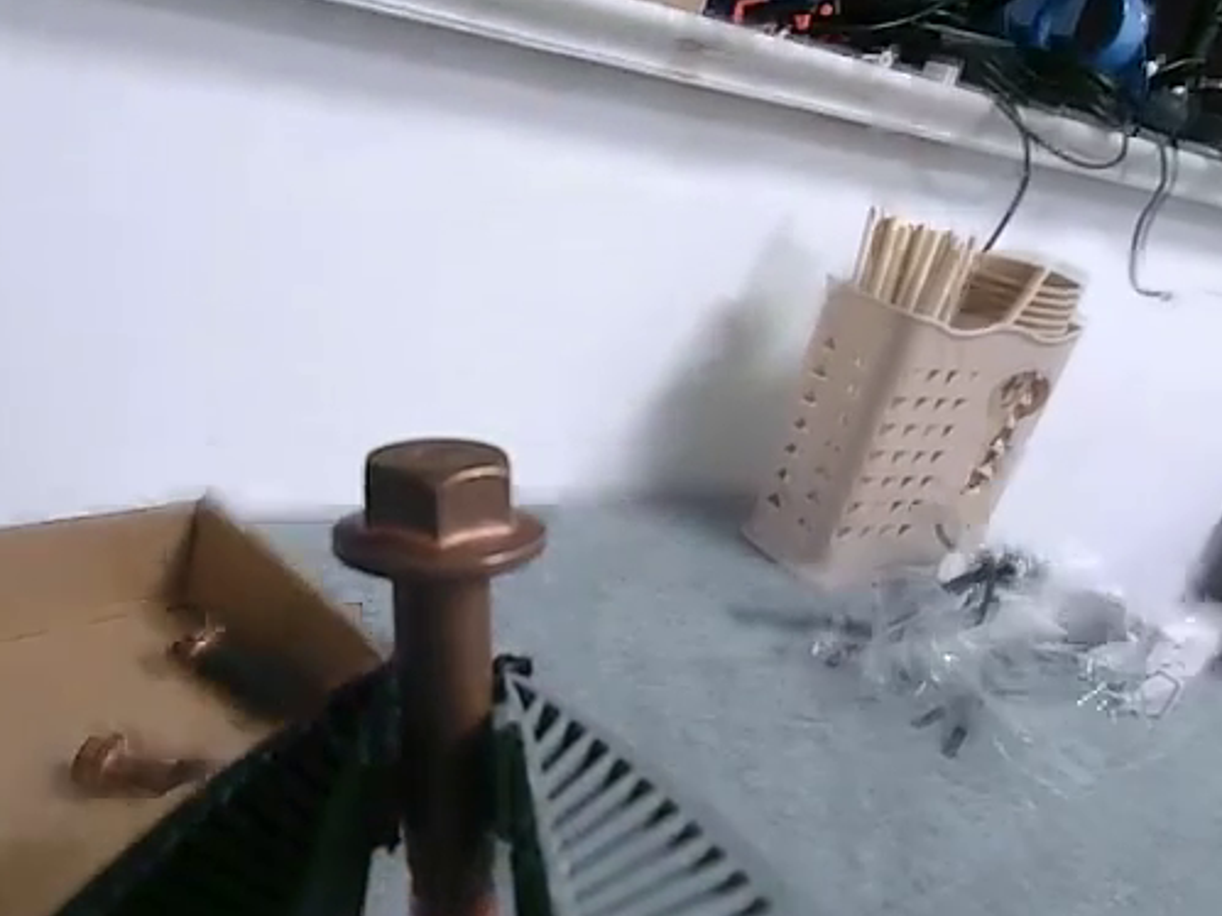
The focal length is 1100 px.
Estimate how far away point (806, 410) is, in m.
0.674
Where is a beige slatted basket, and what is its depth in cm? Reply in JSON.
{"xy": [917, 407], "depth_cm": 64.9}
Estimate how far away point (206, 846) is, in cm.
9.5
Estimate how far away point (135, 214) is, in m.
0.455
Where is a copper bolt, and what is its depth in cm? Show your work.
Pixel: (106, 767)
Edges: (72, 764), (214, 764)
Size in pixels = 214 − 72 = 142 px
Actual size ≈ 4.2 cm
Depth = focal length × actual size ÷ size in pixels = 1100 × 4.2 ÷ 142 = 32.5 cm
